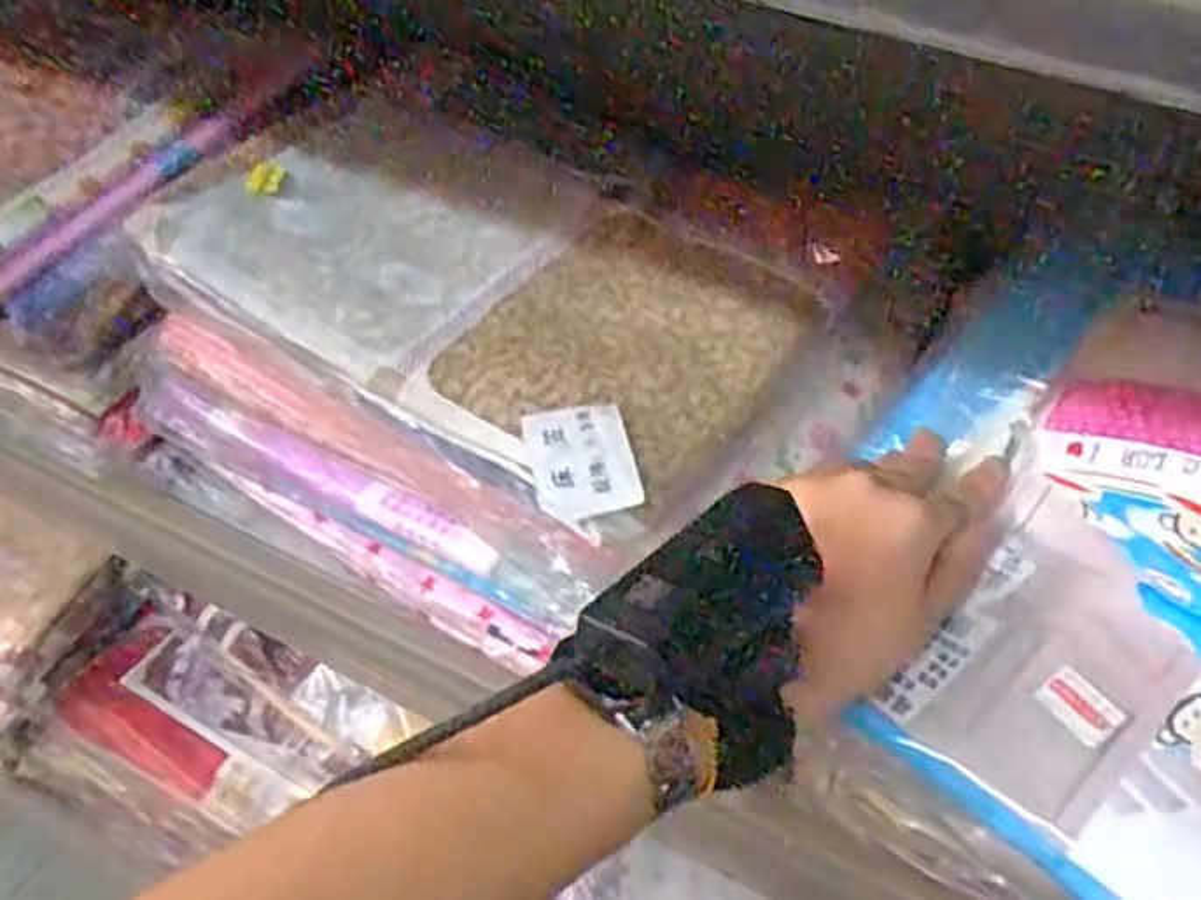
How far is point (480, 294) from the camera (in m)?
0.46
